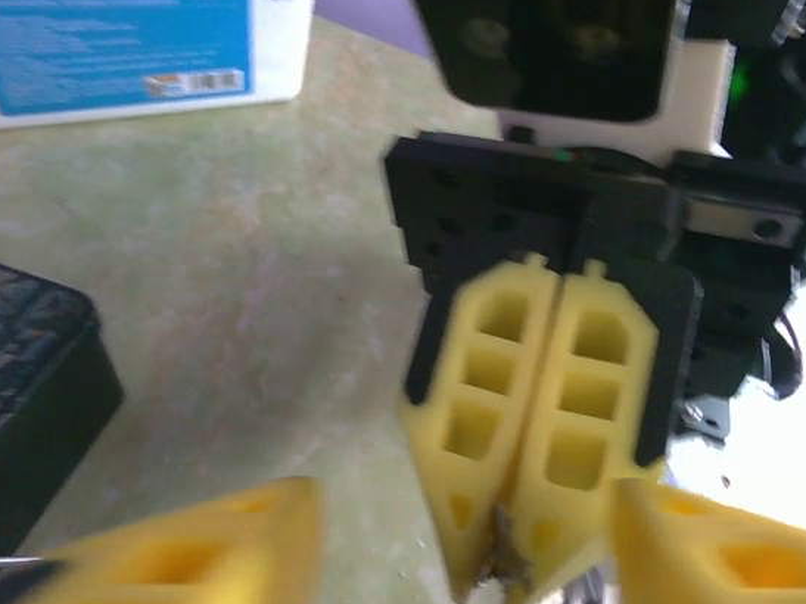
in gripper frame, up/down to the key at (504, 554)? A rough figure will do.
down 20 mm
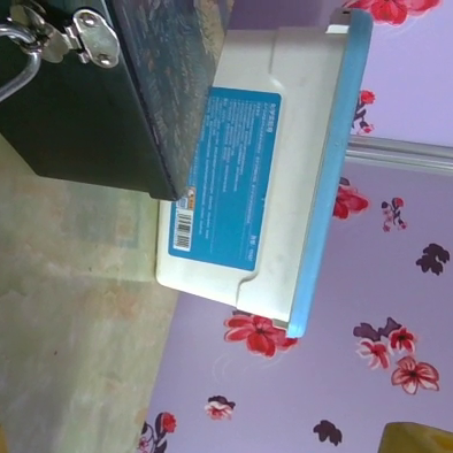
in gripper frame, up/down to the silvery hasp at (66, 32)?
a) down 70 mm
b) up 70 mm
b)
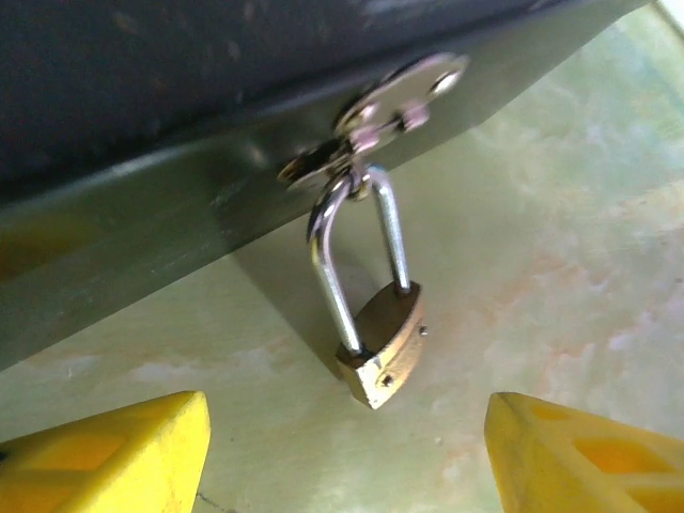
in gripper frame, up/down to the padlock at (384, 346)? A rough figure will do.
up 2 mm
